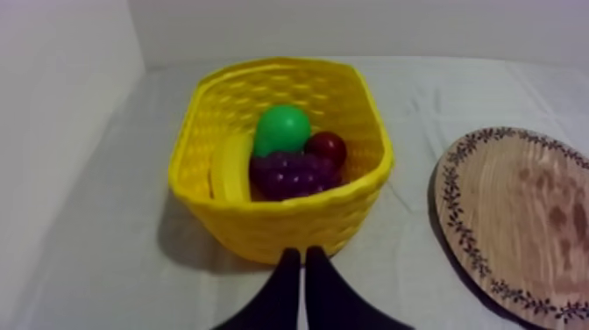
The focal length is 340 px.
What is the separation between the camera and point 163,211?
1.221 ft

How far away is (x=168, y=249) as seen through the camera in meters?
0.332

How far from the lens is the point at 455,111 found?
1.557ft

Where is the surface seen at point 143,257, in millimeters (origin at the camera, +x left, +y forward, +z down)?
(160, 327, 94)

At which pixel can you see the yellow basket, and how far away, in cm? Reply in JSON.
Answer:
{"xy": [262, 225], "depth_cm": 24.3}

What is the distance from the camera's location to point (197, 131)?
33.1cm

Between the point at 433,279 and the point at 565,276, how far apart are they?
0.151 m

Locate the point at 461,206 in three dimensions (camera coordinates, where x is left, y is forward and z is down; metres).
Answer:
(-0.181, 0.334, 0.041)

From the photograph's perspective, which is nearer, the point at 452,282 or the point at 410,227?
the point at 452,282

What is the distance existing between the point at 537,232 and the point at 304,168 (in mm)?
267

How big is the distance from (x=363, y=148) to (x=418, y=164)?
10.6 cm

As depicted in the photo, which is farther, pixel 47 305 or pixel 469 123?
pixel 469 123

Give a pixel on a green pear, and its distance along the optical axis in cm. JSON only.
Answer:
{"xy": [282, 130], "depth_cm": 37.0}

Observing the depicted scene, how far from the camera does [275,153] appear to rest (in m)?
0.345

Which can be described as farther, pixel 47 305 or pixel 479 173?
pixel 479 173

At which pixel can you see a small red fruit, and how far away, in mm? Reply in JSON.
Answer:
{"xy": [327, 146], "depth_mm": 368}

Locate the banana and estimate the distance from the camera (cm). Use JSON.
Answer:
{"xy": [231, 165], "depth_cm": 35.3}

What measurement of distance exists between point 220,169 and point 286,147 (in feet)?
0.247

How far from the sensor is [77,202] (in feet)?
1.291

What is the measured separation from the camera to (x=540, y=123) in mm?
436

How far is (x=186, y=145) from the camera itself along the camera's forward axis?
0.958ft
